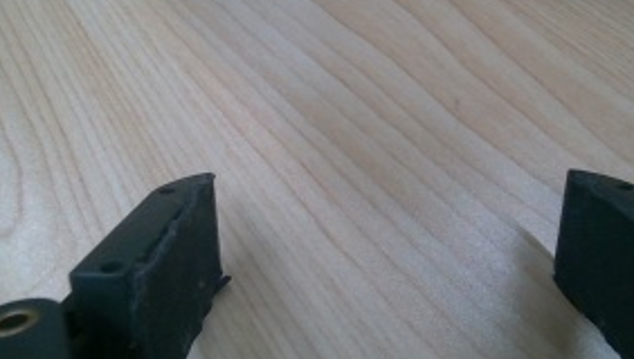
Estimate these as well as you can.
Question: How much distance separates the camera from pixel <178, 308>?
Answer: 7.0 cm.

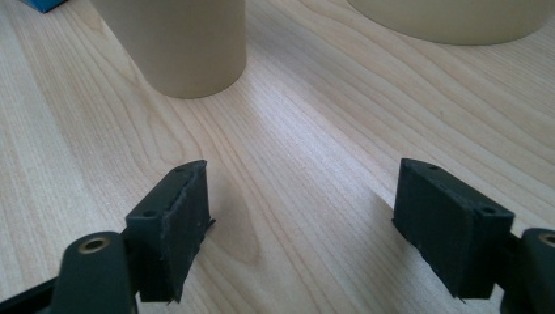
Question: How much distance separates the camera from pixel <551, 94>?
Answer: 13.3 cm.

